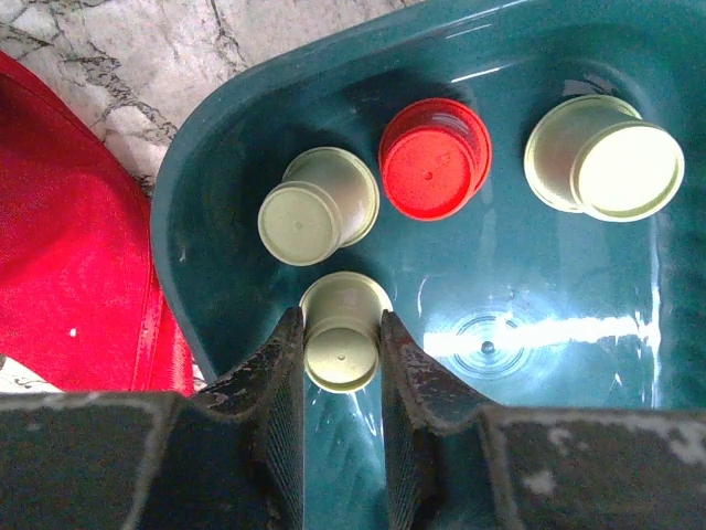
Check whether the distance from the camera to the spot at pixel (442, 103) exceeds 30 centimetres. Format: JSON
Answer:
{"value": false}
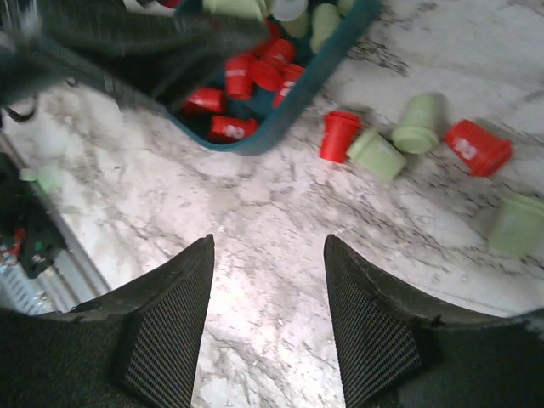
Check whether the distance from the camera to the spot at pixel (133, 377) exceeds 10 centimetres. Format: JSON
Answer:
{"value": false}
